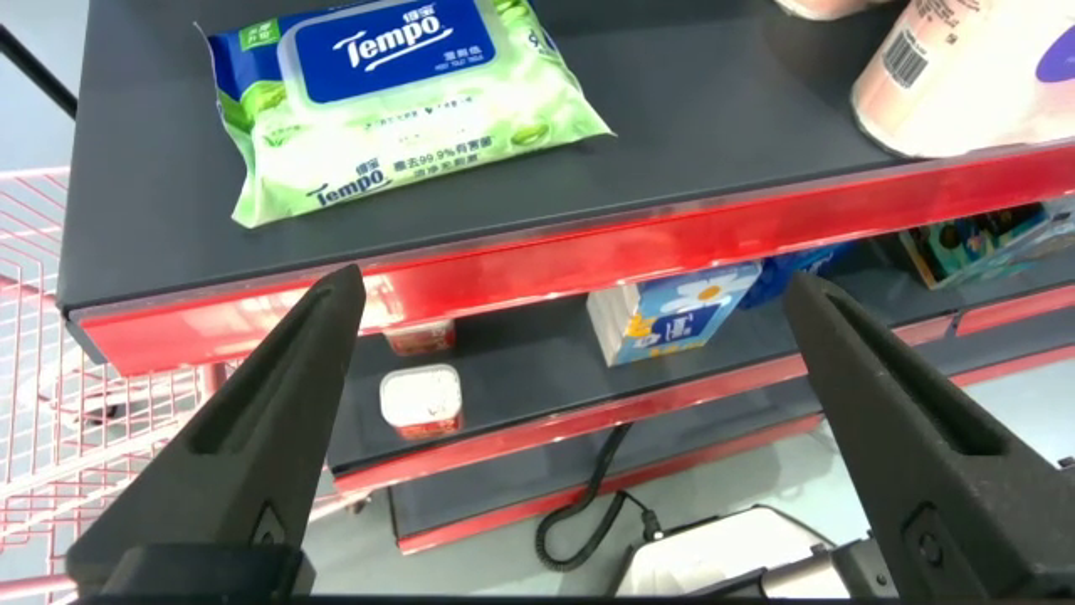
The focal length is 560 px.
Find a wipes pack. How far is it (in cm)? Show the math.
Pixel: (403, 101)
Edge pixels: (227, 132), (554, 47)
Size in pixels = √((554 - 227)² + (132 - 47)²) = 338 px
Real size ≈ 17.9 cm
Depth = focal length · real size / size in pixels = 560 · 17.9 / 338 = 29.7 cm
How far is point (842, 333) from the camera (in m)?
0.102
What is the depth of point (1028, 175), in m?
0.365
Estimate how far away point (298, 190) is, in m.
0.275
